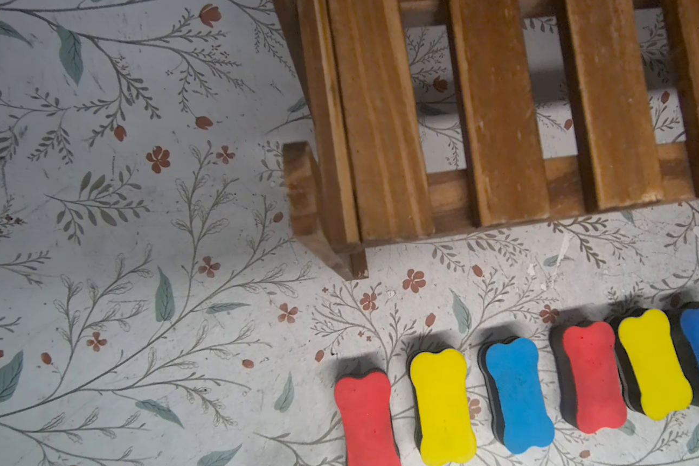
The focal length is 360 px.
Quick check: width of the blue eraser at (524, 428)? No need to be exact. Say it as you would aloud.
three centimetres
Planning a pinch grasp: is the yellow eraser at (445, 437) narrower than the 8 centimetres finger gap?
yes
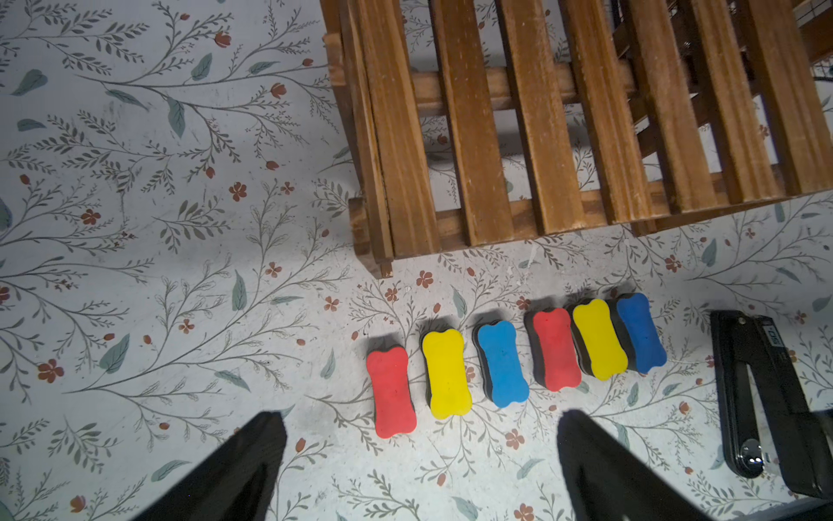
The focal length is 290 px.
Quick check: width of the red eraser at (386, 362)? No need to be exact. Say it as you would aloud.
three centimetres
